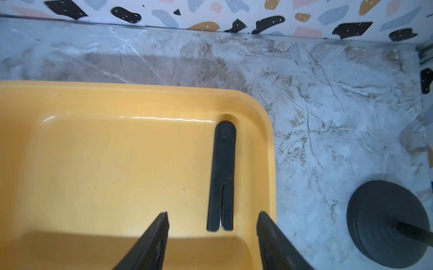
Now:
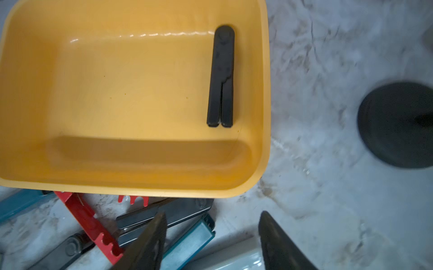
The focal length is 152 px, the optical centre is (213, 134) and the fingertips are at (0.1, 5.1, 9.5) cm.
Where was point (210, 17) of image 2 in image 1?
[210, 109]
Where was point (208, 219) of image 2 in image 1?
out of view
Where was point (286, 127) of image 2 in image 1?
[284, 221]
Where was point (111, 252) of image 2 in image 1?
out of view
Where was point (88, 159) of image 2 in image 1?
[66, 259]
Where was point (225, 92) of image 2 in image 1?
[226, 194]
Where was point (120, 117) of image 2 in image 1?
[107, 210]
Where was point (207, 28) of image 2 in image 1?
[206, 117]
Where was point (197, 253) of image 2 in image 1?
out of view
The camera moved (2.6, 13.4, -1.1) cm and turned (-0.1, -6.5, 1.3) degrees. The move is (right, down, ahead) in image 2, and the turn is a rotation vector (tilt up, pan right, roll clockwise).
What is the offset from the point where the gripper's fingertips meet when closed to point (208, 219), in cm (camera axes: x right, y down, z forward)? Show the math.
Same point in image 1: out of view, so can't triangulate
Estimated depth ≈ 21.8 cm
Right of the camera ≈ -0.7 cm
Down from the camera ≈ 11.5 cm
From the fingertips = (right, down, depth) - fingertips = (-0.7, 11.5, 21.8) - (0.1, 5.1, 9.5) = (-0.8, 6.4, 12.3) cm
Between the fingers? no
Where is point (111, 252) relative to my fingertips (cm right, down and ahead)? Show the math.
Same point in image 1: out of view, so can't triangulate
Estimated depth ≈ 20.5 cm
Right of the camera ≈ -13.8 cm
Down from the camera ≈ 14.9 cm
From the fingertips = (right, down, depth) - fingertips = (-13.8, 14.9, 20.5) - (0.1, 5.1, 9.5) = (-13.9, 9.8, 11.0) cm
Between the fingers? no
